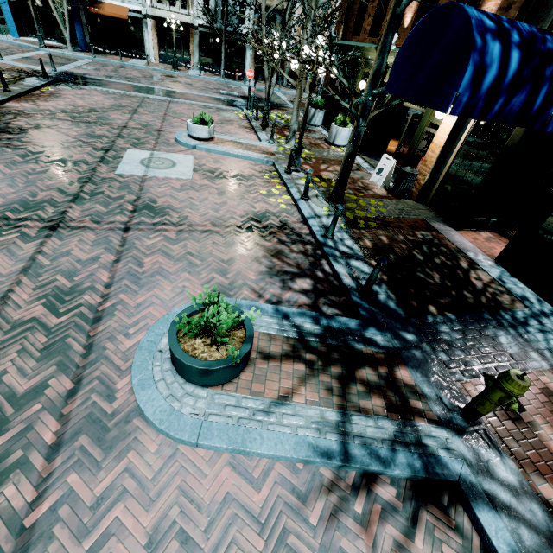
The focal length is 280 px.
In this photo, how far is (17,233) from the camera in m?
5.17

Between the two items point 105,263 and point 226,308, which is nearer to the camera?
point 226,308

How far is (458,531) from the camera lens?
2855 mm

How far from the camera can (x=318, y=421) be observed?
333cm

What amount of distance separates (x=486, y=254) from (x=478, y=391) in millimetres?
4903

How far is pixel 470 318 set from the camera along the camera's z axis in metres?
5.27

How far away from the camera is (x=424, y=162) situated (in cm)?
906

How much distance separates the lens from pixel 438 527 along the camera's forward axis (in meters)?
2.85

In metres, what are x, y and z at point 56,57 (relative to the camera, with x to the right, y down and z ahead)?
(-16.15, -16.09, 20.31)

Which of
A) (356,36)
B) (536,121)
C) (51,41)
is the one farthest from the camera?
(51,41)

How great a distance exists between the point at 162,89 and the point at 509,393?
22.2 metres

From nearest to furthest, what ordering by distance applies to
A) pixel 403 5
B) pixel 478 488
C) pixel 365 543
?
1. pixel 365 543
2. pixel 478 488
3. pixel 403 5

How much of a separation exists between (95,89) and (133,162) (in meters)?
10.7

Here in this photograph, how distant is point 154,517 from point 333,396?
7.40 ft

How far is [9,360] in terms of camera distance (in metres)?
3.40

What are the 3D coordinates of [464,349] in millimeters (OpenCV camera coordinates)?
(3146, 1222, 4629)

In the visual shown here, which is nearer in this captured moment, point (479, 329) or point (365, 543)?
point (365, 543)

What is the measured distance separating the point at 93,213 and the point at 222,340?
4891 mm

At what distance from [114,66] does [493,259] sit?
28.0m

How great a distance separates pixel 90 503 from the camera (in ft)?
8.39

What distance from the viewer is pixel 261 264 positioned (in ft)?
18.7

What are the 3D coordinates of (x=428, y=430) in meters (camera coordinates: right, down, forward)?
(1.90, 1.93, 3.46)

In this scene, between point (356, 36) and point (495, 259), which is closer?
point (495, 259)
